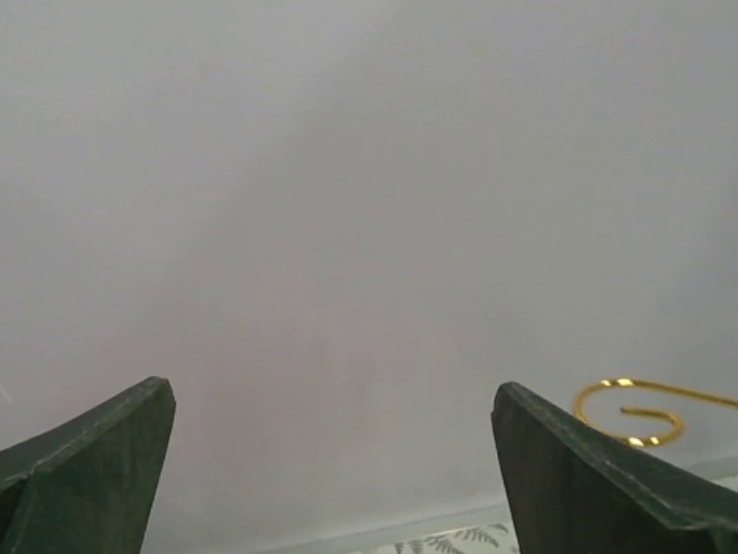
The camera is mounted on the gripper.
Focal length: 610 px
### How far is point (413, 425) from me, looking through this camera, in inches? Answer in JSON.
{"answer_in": 23.0}

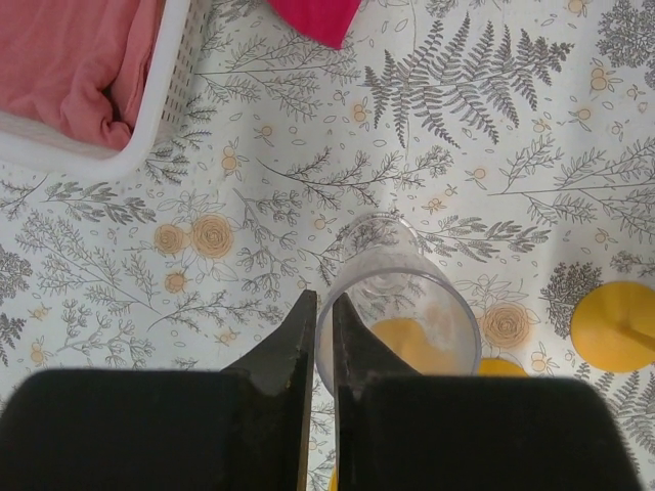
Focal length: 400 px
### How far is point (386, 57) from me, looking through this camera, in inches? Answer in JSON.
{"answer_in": 12.4}

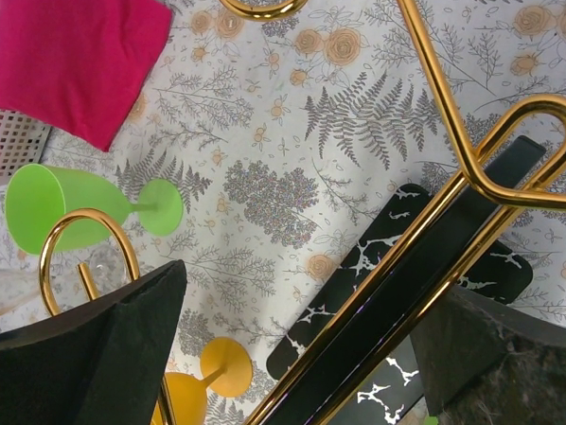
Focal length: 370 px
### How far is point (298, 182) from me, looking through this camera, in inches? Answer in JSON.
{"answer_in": 16.5}

